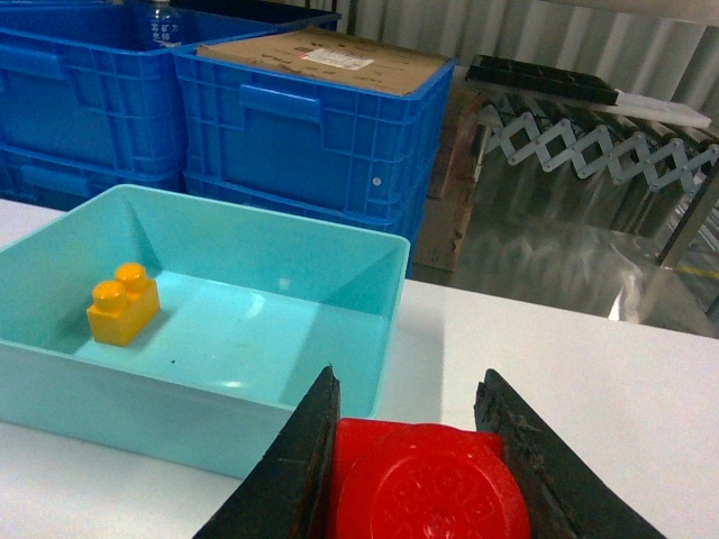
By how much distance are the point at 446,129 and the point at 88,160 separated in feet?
2.041

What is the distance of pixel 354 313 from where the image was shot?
0.492m

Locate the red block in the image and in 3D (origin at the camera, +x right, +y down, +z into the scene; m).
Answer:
[427, 484], at (0.009, 0.030, 0.066)

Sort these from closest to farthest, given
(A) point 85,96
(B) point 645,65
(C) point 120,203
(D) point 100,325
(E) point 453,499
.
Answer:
(E) point 453,499 < (D) point 100,325 < (C) point 120,203 < (A) point 85,96 < (B) point 645,65

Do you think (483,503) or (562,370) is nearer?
(483,503)

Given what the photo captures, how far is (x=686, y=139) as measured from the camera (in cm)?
130.1

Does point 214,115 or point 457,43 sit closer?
point 214,115

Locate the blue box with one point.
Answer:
[170,417]

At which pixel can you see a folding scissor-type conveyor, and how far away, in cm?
[595,147], 132.7 cm

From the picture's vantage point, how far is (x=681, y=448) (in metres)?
0.407

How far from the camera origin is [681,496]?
365 millimetres

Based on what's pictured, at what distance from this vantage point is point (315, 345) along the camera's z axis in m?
0.446

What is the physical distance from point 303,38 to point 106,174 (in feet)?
1.327

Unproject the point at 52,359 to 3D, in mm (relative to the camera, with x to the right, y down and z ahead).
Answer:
(-187, 48, 268)

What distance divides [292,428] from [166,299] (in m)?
0.443

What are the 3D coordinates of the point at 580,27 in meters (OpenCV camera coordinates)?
(0.798, -0.943, 1.664)

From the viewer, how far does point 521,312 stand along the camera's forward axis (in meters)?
0.543

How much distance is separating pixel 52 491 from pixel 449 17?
193.4 cm

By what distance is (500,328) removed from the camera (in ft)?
1.675

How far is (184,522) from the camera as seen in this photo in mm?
295
